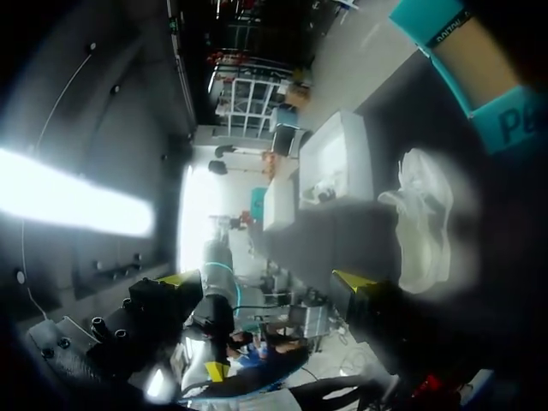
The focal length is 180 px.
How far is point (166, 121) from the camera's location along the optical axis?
3501 millimetres

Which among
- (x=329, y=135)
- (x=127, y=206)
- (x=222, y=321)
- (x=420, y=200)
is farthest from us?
(x=127, y=206)

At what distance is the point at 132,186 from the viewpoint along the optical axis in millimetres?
2749

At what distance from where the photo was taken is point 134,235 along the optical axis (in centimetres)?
283.7

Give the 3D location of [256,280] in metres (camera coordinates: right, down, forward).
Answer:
(-0.281, 1.725, 3.976)

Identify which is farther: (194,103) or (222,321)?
(194,103)

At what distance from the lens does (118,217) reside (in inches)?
85.26

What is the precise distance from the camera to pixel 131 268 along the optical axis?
2.55 meters

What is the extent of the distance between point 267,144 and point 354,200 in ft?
15.56

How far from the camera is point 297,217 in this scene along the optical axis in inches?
43.39

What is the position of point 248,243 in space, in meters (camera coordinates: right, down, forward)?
(-0.483, 0.907, 4.349)

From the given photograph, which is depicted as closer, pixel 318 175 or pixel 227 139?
pixel 318 175

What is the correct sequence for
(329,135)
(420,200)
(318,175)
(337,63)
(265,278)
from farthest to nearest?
1. (265,278)
2. (337,63)
3. (318,175)
4. (329,135)
5. (420,200)

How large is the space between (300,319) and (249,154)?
13.722 ft

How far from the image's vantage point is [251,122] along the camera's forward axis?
462.3 cm

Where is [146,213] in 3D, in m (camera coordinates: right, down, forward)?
(-2.707, 0.158, 3.374)

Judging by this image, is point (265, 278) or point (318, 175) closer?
point (318, 175)

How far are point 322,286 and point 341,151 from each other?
562 millimetres

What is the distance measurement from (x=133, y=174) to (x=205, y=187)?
201.7 centimetres

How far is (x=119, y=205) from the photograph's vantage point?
2.20 meters

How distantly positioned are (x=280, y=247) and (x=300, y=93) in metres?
2.75

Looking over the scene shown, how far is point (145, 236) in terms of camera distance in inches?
131.98

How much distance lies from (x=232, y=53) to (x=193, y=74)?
54.18 inches
